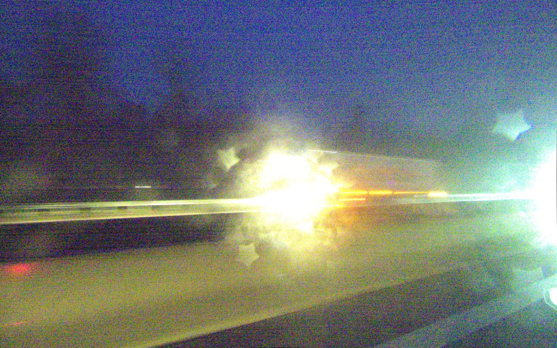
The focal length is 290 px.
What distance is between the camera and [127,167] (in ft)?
123

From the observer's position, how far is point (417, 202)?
280 inches

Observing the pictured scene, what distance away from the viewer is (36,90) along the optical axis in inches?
838

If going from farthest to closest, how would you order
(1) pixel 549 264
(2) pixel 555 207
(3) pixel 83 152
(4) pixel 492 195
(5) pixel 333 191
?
(3) pixel 83 152 → (5) pixel 333 191 → (4) pixel 492 195 → (2) pixel 555 207 → (1) pixel 549 264

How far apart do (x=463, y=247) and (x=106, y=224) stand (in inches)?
233

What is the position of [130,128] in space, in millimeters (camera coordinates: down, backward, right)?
(-5984, -37392, -19680)

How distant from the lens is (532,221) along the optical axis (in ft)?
23.3

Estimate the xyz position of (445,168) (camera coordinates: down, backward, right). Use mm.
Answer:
(-671, -27442, 15820)

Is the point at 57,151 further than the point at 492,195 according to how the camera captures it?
Yes

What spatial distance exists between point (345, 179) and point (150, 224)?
1806cm

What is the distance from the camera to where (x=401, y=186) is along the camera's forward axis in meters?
24.1

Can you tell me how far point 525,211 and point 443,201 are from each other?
1.76 m

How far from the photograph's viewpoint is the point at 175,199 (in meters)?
20.3

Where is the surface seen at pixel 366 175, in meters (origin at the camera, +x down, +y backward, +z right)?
(-0.07, -22.07, 6.66)

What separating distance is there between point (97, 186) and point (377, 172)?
32.2 m

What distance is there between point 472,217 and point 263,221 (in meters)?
4.27

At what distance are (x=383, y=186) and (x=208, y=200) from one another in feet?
45.4

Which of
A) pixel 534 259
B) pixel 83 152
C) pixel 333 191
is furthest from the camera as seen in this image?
pixel 83 152

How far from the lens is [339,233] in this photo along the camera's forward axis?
12.8ft

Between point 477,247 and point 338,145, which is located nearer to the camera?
point 477,247

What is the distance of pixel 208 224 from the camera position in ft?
13.2

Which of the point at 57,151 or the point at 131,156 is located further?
the point at 131,156

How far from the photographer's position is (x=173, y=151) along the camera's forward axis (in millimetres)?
34657
